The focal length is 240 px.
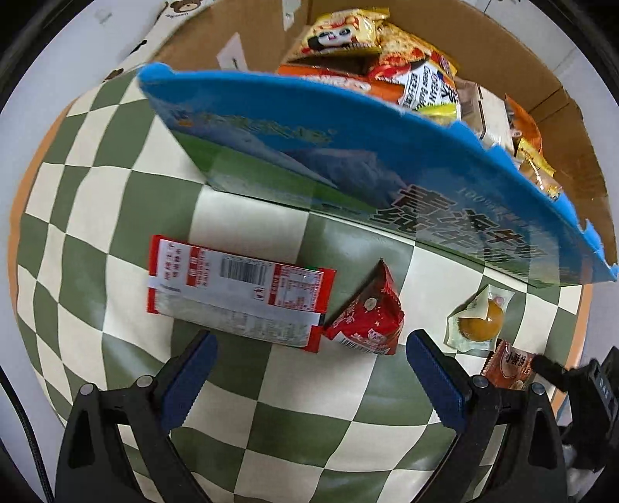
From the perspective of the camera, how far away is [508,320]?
18.5 centimetres

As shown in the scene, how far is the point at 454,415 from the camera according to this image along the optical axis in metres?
0.065

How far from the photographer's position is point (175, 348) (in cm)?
16.7

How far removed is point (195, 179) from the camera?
16.2cm

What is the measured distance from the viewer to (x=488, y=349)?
0.600 ft

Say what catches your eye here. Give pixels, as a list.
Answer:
- blue box wall (387,154)
- checkered cloth (97,193)
